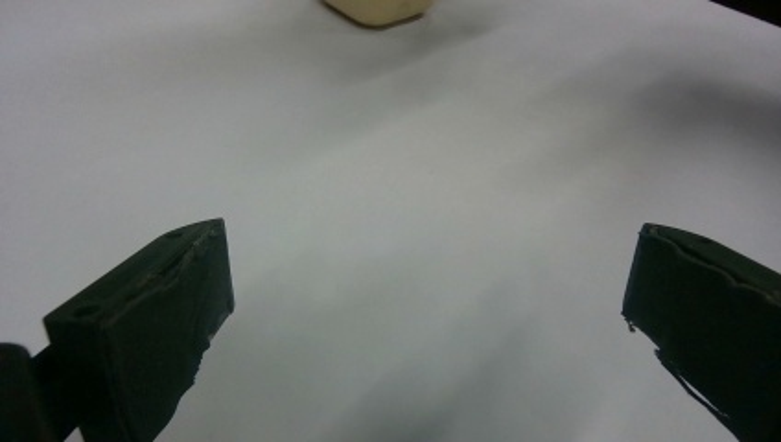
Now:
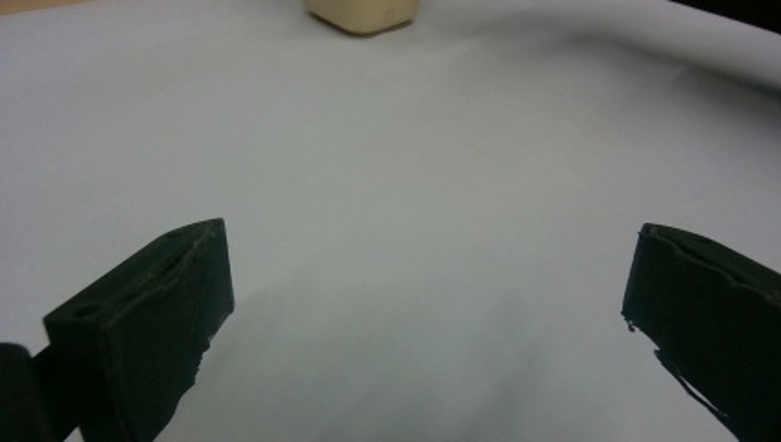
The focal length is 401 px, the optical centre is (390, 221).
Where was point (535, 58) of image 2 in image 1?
[549, 57]
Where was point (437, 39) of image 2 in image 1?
[450, 33]
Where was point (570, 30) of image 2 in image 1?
[586, 27]
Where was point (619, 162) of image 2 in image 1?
[630, 176]
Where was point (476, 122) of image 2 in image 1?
[487, 127]
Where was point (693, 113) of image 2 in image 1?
[707, 123]
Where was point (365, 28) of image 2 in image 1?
[378, 20]
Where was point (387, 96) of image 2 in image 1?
[398, 96]
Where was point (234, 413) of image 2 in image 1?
out of view
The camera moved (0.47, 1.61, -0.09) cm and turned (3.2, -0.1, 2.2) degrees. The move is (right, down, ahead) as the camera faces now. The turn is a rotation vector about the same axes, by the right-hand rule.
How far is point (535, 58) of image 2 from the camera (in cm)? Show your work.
Same point in image 1: (549, 57)
Lens distortion: small
Corrected for the turn = (549, 57) rotated by (-3.2, 0.1, -2.2) degrees = (541, 77)
Shift in y = 77 - 58 = 19 px
Pixels from centre = 77 - 221 = -144 px
Depth = (focal length * move down - pixels from centre * move ahead) / shift = (401 * 1.61 - (-144) * (-0.09)) / 19 = (645.61 - 12.96) / 19 = 632.65 / 19 = 33.3 cm
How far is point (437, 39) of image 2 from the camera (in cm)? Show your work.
Same point in image 1: (450, 33)
Lens distortion: small
Corrected for the turn = (450, 33) rotated by (-3.2, 0.1, -2.2) degrees = (443, 58)
Shift in y = 58 - 39 = 19 px
Pixels from centre = 58 - 221 = -163 px
Depth = (focal length * move down - pixels from centre * move ahead) / shift = (401 * 1.61 - (-163) * (-0.09)) / 19 = (645.61 - 14.67) / 19 = 630.94 / 19 = 33.2 cm
